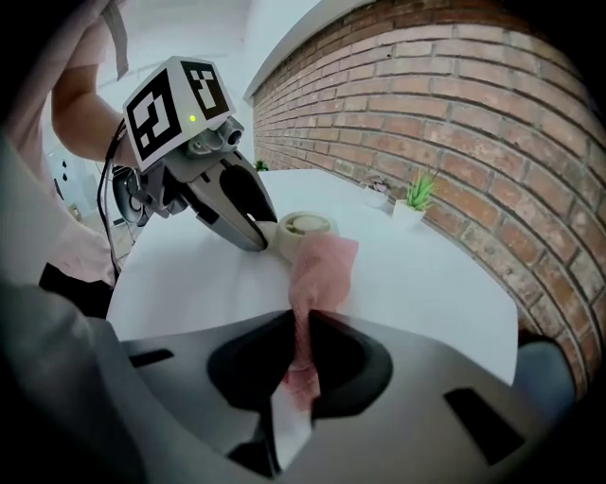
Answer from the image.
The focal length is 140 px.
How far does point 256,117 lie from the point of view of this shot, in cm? 140.8 cm.
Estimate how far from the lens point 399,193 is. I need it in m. 0.341 m.
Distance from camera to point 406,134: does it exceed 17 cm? Yep.
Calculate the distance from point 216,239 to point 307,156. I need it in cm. 68.7 cm.
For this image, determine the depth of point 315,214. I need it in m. 0.177 m.
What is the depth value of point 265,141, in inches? 49.4 in.
